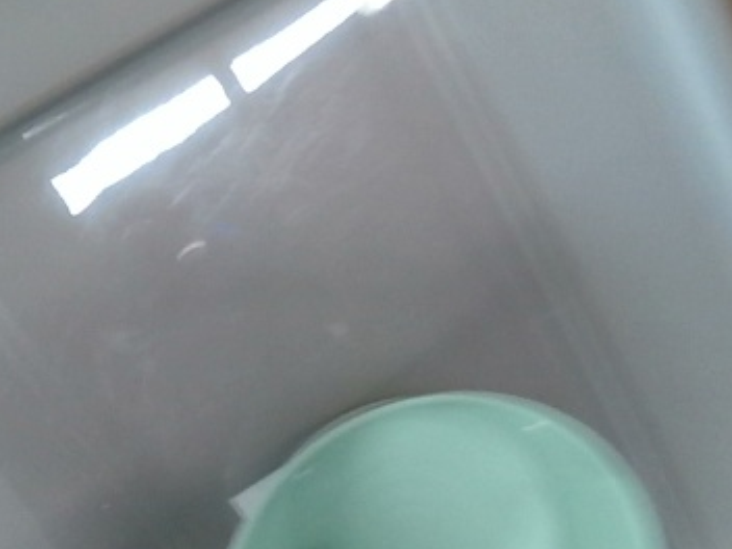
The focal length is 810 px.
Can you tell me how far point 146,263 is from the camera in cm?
23.6

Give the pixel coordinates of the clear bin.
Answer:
(273, 198)

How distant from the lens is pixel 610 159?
0.842 ft

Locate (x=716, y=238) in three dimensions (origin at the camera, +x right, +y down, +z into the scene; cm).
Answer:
(11.2, -1.1, 26.5)

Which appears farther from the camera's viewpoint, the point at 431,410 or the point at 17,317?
the point at 431,410

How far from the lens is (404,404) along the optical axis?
0.820 ft

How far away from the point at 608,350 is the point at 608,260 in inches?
1.13

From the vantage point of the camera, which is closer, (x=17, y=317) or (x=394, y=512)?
(x=17, y=317)

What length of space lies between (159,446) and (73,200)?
0.08 meters

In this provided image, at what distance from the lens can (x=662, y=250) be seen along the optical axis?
0.26 m

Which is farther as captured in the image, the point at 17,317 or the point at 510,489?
the point at 510,489

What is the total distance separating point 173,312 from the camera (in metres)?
0.24

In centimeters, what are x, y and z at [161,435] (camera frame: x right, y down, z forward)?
(-6.3, 4.9, 24.1)

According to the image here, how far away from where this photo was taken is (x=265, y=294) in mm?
242

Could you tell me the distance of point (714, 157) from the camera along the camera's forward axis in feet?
0.86

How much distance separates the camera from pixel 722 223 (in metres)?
0.27

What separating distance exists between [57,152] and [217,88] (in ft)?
0.16
